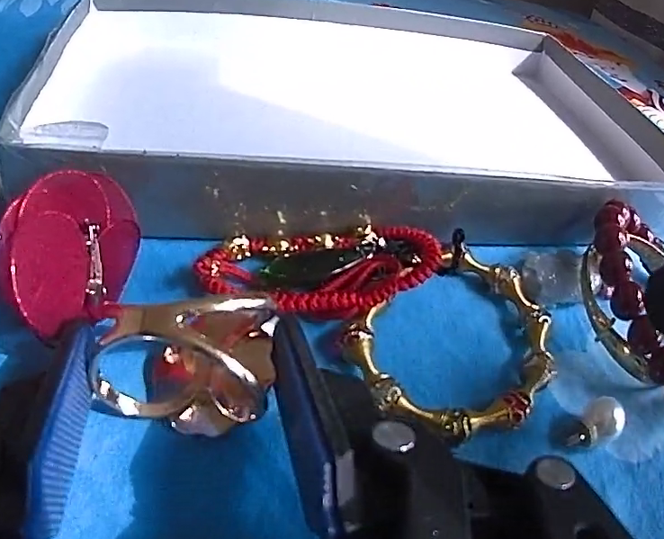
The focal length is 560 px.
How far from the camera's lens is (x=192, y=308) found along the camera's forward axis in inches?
4.66

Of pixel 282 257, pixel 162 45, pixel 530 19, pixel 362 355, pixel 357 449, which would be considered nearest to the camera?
pixel 357 449

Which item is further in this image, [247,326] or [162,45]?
[162,45]

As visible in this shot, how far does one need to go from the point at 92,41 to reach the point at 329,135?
13.1 cm

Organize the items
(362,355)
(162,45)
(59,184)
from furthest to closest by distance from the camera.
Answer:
1. (162,45)
2. (362,355)
3. (59,184)

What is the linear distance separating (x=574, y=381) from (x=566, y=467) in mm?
89

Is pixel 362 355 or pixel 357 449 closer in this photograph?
pixel 357 449

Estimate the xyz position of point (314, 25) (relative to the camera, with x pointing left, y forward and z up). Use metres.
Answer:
(0.005, 0.295, 0.137)

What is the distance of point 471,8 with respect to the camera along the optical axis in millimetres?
483

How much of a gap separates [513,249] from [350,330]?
8.7 cm

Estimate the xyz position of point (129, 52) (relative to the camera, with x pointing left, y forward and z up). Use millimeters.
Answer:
(101, 255, 111)

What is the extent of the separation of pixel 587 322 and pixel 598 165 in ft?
0.406

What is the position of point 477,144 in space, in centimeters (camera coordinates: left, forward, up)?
(-7.1, 25.4, 5.6)

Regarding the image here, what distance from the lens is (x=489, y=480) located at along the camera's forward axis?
0.277 feet

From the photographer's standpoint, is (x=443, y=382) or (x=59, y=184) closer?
(x=59, y=184)

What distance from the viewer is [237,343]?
0.413ft

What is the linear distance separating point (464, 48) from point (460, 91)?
0.050 metres

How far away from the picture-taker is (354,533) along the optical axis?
0.244ft

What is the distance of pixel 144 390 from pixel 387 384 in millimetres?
59

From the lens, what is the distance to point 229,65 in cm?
26.5

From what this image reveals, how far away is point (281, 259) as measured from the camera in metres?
0.165

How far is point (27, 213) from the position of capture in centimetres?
11.1

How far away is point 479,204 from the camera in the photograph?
183mm
